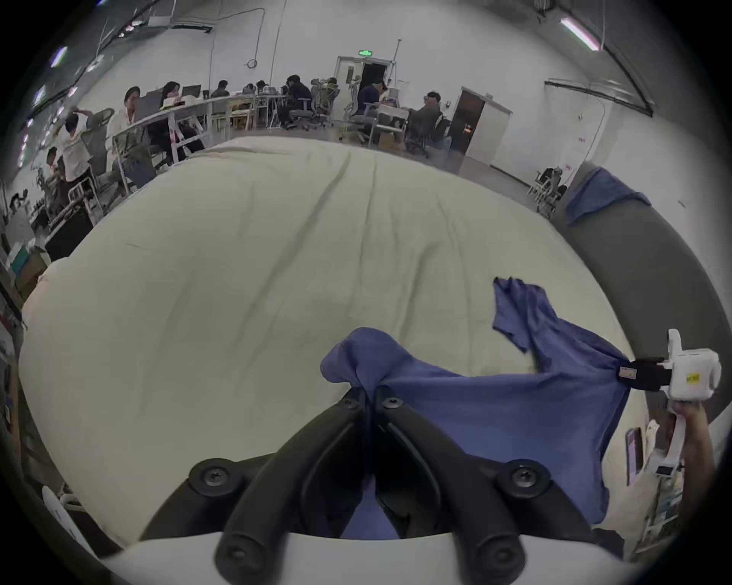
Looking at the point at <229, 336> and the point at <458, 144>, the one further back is the point at <458, 144>.
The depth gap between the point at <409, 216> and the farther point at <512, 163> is 186.8 inches.
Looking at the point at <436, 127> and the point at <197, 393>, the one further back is the point at <436, 127>.
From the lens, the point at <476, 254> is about 18.6 inches away.
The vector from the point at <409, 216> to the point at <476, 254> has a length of 7.4 inches.
